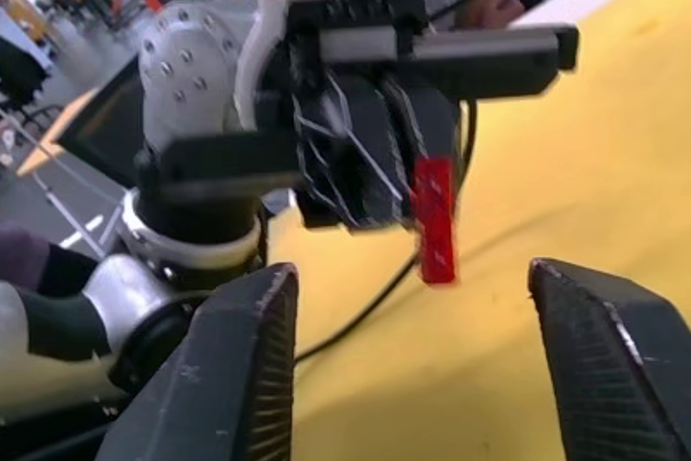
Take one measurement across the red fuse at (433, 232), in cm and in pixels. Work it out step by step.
Real size ≈ 2.0 cm
Edges: (432, 157), (435, 283)
Apparent size = √((435 - 432)² + (283 - 157)²) = 126 px
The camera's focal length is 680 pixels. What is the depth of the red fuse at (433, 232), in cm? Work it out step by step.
Depth = focal length · real size / apparent size = 680 · 2.0 / 126 = 10.8 cm
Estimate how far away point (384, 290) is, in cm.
43.6
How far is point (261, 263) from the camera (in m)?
0.363
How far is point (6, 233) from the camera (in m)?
0.768
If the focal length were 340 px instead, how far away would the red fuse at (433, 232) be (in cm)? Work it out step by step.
Depth = focal length · real size / apparent size = 340 · 2.0 / 126 = 5.4 cm
